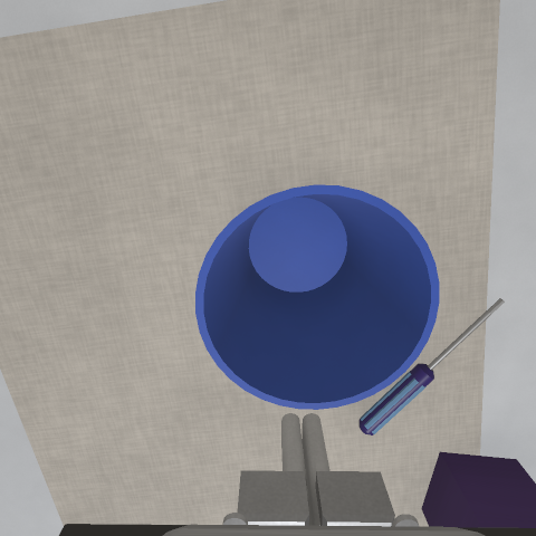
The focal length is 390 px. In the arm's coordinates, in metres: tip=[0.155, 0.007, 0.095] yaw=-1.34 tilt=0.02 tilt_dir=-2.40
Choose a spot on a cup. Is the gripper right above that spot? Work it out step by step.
Cup: at (317, 297)
Where the gripper would land: (288, 328)
Gap right in the picture ≈ 0.018 m
Gap up in the picture ≈ 0.006 m
Picture right, in the arm's axes = (cos(yaw), sin(yaw)) = (cos(-1.34), sin(-1.34)) = (0.229, -0.973)
Picture up, in the arm's axes = (-sin(yaw), cos(yaw)) = (0.973, 0.229)
Move = gap right · picture right + gap up · picture up = 0.018 · (0.229, -0.973) + 0.006 · (0.973, 0.229) = (0.010, -0.016) m
Target = tip + move = (0.155, 0.007) + (0.010, -0.016) = (0.165, -0.009) m
Distance to move = √(0.010² + (-0.016)²) = 0.019 m
Lined up (within 0.02 m)? 0.019 < 0.02, so yes
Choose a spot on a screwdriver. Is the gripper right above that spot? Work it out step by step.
Screwdriver: at (412, 383)
Where the gripper would land: (288, 328)
Gap right in the picture ≈ 0.077 m
Gap up in the picture ≈ -0.051 m
Picture right, in the arm's axes = (cos(yaw), sin(yaw)) = (cos(-1.34), sin(-1.34)) = (0.229, -0.973)
Picture up, in the arm's axes = (-sin(yaw), cos(yaw)) = (0.973, 0.229)
Move = gap right · picture right + gap up · picture up = 0.077 · (0.229, -0.973) + (-0.051) · (0.973, 0.229) = (-0.032, -0.087) m
Target = tip + move = (0.155, 0.007) + (-0.032, -0.087) = (0.123, -0.080) m
Distance to move = √((-0.032)² + (-0.087)²) = 0.093 m
Lined up (within 0.02 m)? 0.093 ≥ 0.02, so no
